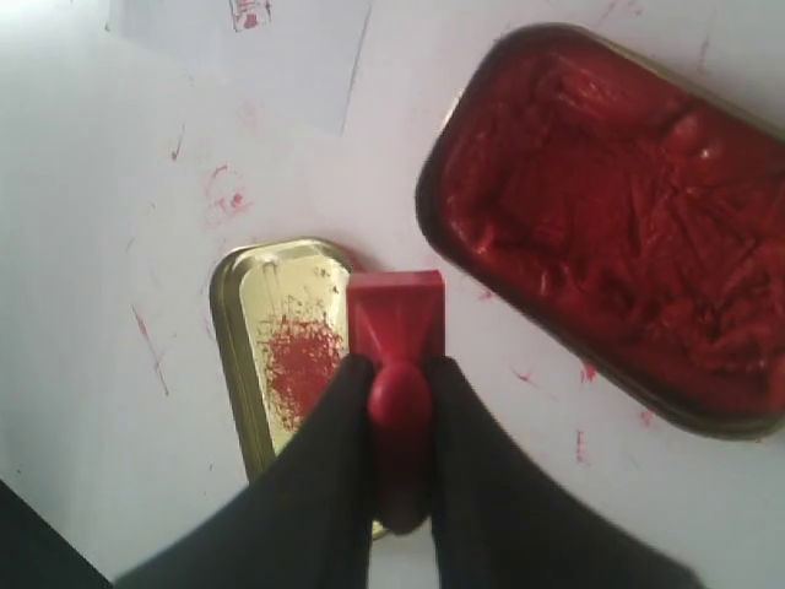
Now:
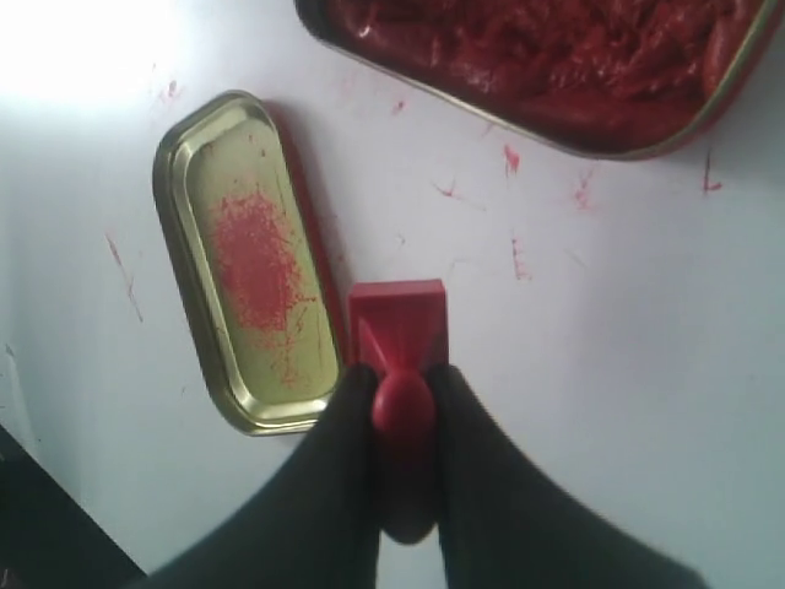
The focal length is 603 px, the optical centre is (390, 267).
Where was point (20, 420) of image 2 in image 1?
out of view
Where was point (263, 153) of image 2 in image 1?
[334, 290]
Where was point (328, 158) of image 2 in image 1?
hidden
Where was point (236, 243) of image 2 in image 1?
[293, 358]
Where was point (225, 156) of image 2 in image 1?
[290, 280]
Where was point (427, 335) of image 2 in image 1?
moved
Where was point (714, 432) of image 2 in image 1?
out of view
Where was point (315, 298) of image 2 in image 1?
hidden
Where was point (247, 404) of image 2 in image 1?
hidden
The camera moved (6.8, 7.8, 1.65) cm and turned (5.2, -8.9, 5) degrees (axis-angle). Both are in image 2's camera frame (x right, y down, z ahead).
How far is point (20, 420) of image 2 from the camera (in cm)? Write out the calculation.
In image 1: out of view, so can't triangulate
Estimated depth ≈ 45.0 cm
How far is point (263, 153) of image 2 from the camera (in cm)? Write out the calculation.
In image 1: (334, 290)
Lens distortion: small
With the camera's turn undone = (334, 290) rotated by (-5.2, 8.9, -5) degrees = (432, 346)
Parallax in y = 346 − 153 = 193 px
Pixels from centre = 346 − 267 = 79 px
Depth = (focal length × move down − pixels from centre × move ahead) ÷ parallax = (603 × 7.8 − 79 × 1.65) ÷ 193 = (4703.4 − 130.35) ÷ 193 = 4573.05 ÷ 193 = 23.7 cm
